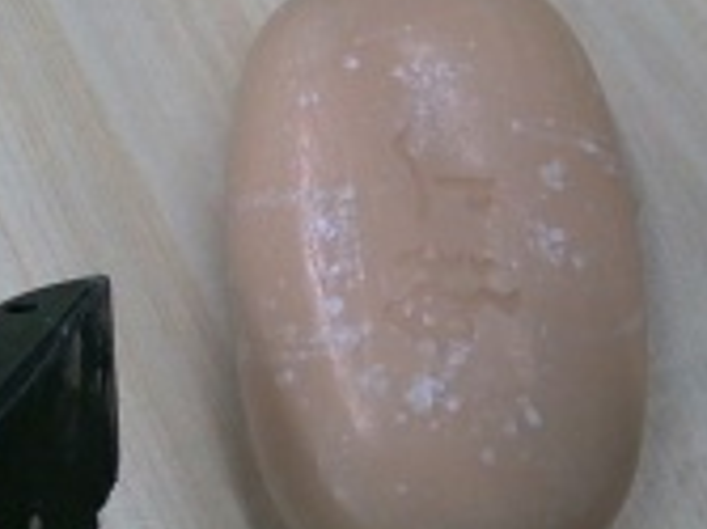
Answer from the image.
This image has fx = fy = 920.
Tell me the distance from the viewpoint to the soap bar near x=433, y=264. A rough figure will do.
~12 cm.

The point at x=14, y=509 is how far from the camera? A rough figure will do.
~7 cm.

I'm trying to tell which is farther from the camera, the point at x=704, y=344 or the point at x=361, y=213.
The point at x=704, y=344.

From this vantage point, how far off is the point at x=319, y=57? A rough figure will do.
~13 cm.

